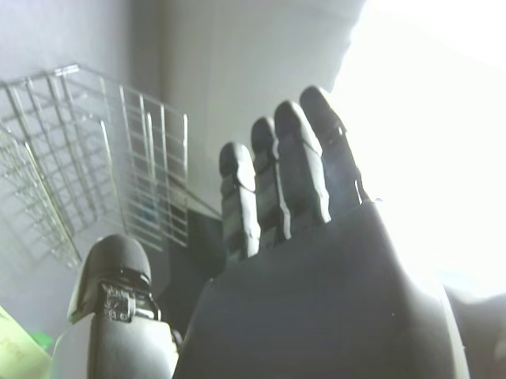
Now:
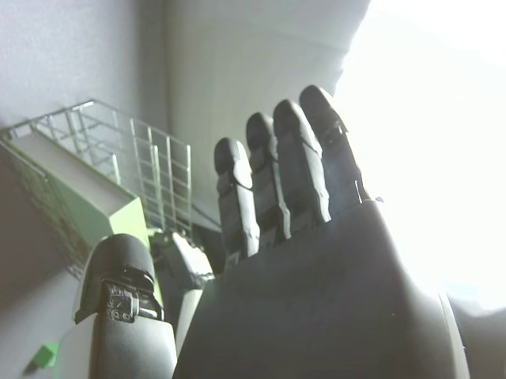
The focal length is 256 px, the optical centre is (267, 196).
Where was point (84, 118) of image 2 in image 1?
[69, 84]
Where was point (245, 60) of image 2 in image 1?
[245, 28]
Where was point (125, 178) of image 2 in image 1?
[115, 154]
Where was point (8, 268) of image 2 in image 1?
out of view
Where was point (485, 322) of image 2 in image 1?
[477, 309]
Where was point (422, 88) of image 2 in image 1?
[433, 64]
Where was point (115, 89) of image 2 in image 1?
[102, 55]
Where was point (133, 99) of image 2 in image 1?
[122, 68]
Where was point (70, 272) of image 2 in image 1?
[56, 253]
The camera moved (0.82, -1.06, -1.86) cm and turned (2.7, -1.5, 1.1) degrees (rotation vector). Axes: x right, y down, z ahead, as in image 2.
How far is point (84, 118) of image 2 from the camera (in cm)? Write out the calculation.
Match in image 1: (69, 84)
Lens distortion: small
With the camera's turn undone = (69, 84) rotated by (-2.7, 1.5, -1.1) degrees = (81, 104)
Parallax in y = 104 − 118 = -14 px
Pixels from centre = 104 − 196 = -92 px
Depth = (focal length × move down − pixels from centre × move ahead) ÷ parallax = (256 × (-1.06) − (-92) × (-1.86)) ÷ (-14) = (-271.36 − 171.12) ÷ (-14) = -442.48 ÷ (-14) = 31.6 cm
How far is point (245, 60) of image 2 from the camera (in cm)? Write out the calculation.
Match in image 1: (245, 28)
Lens distortion: small
With the camera's turn undone = (245, 28) rotated by (-2.7, 1.5, -1.1) degrees = (249, 45)
Parallax in y = 45 − 60 = -15 px
Pixels from centre = 45 − 196 = -151 px
Depth = (focal length × move down − pixels from centre × move ahead) ÷ parallax = (256 × (-1.06) − (-151) × (-1.86)) ÷ (-15) = (-271.36 − 280.86) ÷ (-15) = -552.22 ÷ (-15) = 36.8 cm
